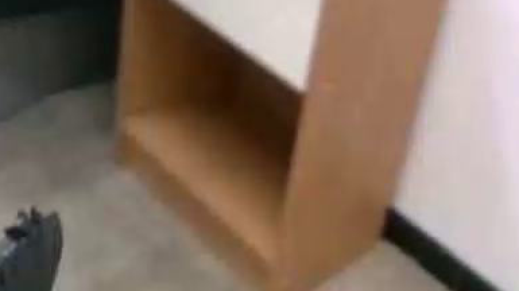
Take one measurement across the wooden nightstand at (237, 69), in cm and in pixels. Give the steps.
Real size ≈ 49.0 cm
Endpoints: (123, 40), (412, 115)
Apparent size = √((412 - 123)² + (115 - 40)²) = 299 px
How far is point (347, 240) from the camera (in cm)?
110.3
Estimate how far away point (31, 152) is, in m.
1.142
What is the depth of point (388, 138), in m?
1.085
